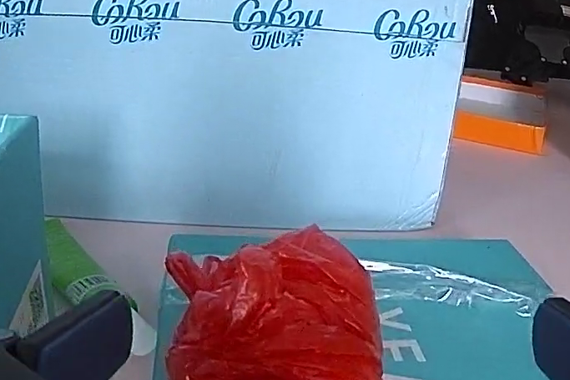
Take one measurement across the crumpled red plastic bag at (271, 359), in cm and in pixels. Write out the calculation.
Physical span ≈ 5.9 cm
Opposite edges: (168, 377), (381, 342)
Span in the image = sqrt((381 - 168)^2 + (377 - 342)^2) = 216 px
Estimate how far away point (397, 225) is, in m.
0.408
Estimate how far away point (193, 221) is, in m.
0.384
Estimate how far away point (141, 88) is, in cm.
34.8
